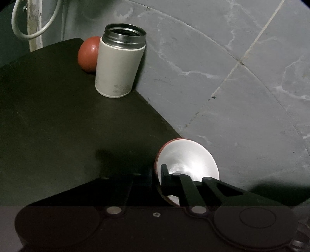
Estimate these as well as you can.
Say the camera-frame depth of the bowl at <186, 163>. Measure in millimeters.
196 millimeters

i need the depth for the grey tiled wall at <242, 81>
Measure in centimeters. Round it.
13 centimeters

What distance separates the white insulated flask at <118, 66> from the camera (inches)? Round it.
7 inches

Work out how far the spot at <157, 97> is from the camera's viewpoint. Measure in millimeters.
240 millimeters

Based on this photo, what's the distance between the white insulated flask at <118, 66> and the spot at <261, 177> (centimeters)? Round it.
26 centimeters

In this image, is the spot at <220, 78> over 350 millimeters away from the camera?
nope

